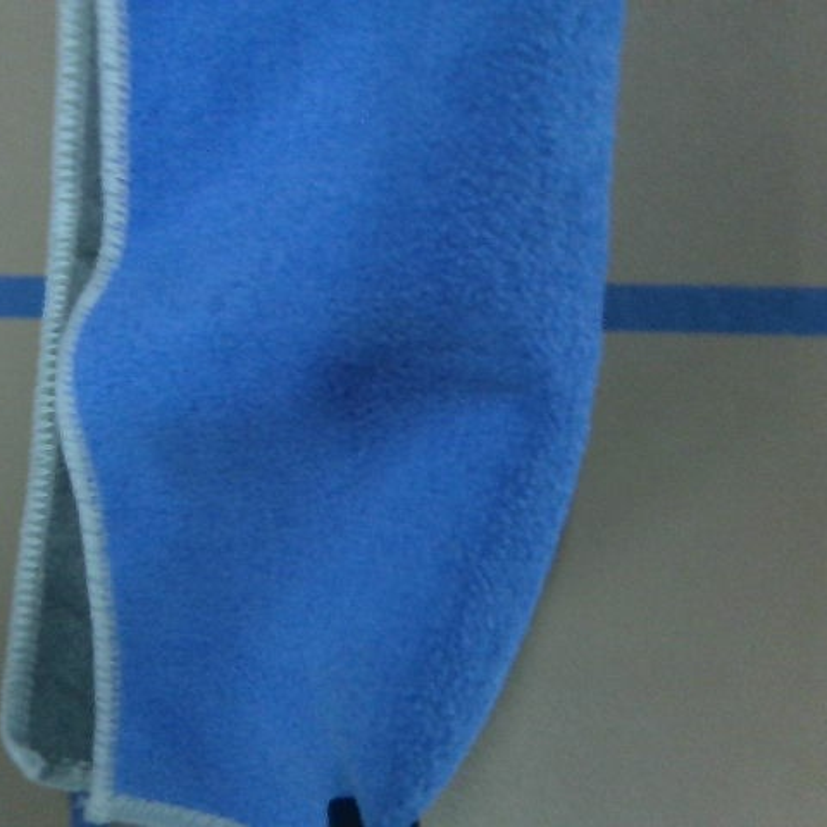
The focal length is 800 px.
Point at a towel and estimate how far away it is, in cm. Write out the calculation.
Position in the image: (321, 345)
Edge pixels: (37, 384), (587, 431)
Size in the image = √((587 − 37)² + (431 − 384)²) = 552 px
Actual size ≈ 12.7 cm
Distance from the camera = focal length × actual size ÷ size in the image = 800 × 12.7 ÷ 552 = 18.4 cm
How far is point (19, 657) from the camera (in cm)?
19.5
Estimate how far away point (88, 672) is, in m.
0.194
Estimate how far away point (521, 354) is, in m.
0.173
